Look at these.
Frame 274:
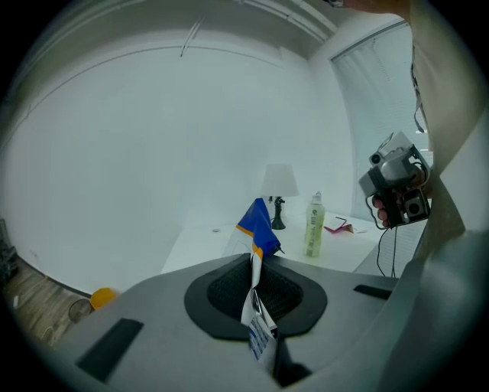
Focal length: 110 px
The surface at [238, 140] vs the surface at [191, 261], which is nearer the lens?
The surface at [191, 261]
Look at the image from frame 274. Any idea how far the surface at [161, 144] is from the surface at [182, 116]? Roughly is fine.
Around 196 millimetres
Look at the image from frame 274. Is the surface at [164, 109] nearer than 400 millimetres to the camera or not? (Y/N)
N
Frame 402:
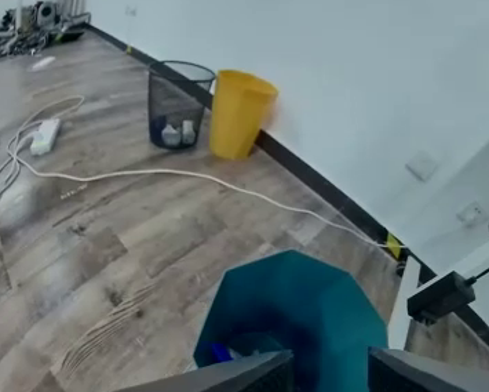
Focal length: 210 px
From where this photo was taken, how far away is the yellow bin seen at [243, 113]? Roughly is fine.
Around 769 millimetres
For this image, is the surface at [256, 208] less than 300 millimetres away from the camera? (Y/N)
N
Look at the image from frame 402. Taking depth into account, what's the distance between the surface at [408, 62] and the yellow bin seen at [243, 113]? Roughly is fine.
Around 567 millimetres
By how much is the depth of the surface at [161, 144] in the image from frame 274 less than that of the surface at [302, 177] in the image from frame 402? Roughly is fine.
392 millimetres
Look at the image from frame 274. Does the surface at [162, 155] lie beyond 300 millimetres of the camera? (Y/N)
Y
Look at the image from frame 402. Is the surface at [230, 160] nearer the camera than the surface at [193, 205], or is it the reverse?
The surface at [193, 205]
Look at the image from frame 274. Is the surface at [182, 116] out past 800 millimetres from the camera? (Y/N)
N
